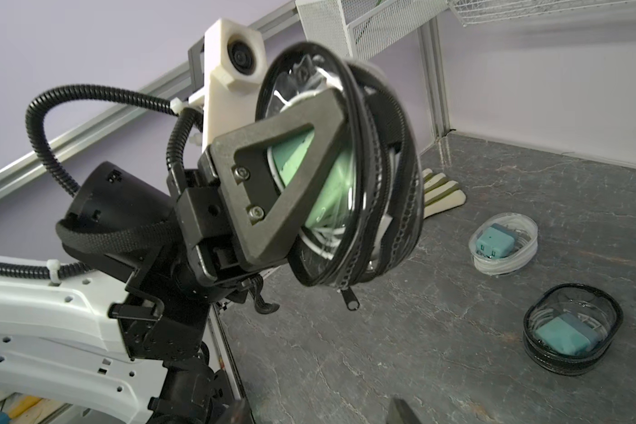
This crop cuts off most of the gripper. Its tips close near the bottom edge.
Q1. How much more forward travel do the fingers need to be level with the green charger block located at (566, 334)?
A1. Roughly 8.2 inches

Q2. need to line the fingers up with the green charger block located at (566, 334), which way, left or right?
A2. Right

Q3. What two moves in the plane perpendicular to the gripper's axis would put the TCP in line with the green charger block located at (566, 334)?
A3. Right 11.1 inches, down 6.0 inches

